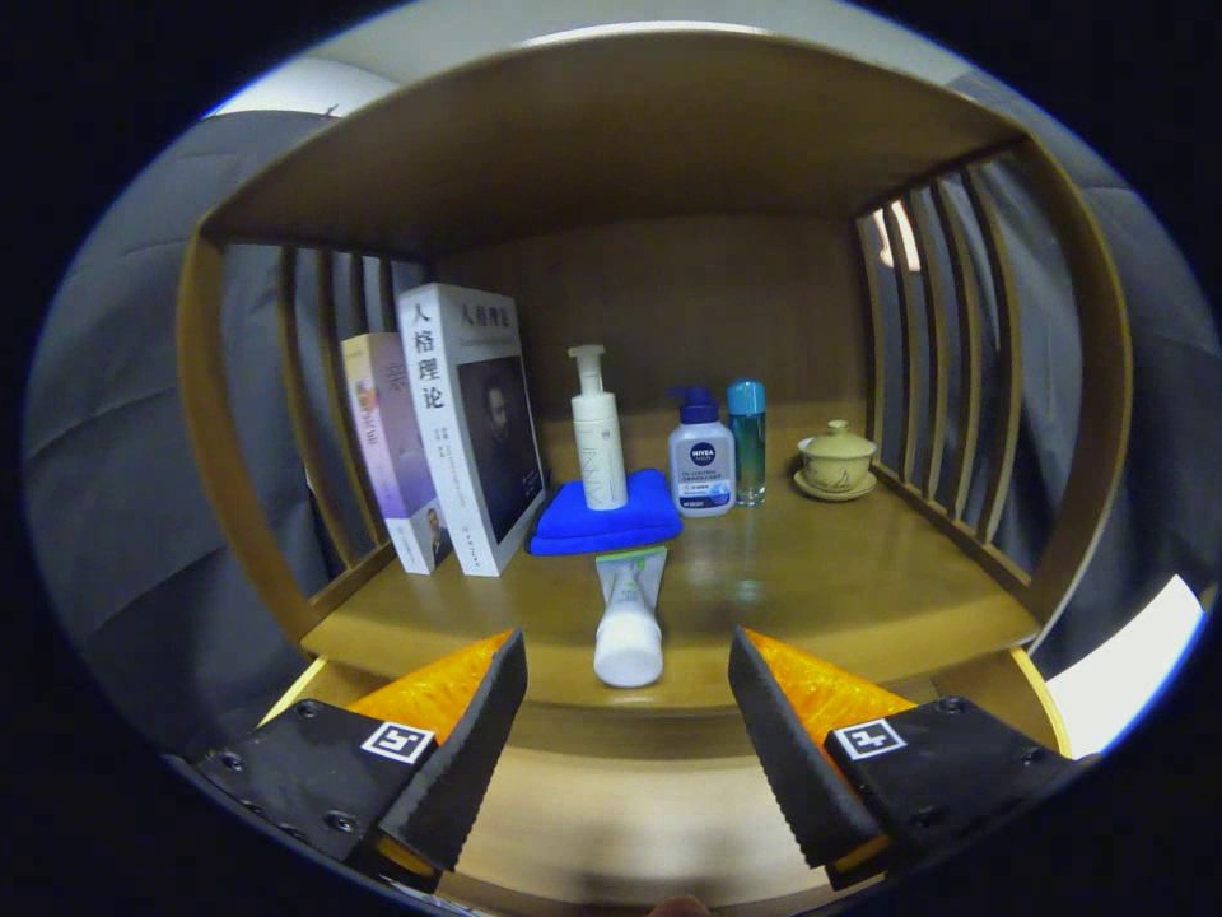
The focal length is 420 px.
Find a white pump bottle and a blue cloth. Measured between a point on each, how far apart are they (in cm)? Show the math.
White pump bottle: pixel (598, 437), depth ≈ 39.7 cm
Blue cloth: pixel (575, 530), depth ≈ 36.3 cm
Difference across the image ≈ 9.9 cm
Depth difference = 39.7 - 36.3 = 3.4 cm
Straight-line distance = sqrt(difference across the image^2 + depth difference^2) = sqrt(9.9^2 + 3.4^2) = 10.5 cm
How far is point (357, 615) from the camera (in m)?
0.27
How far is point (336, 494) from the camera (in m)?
0.30
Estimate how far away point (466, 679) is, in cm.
10.3
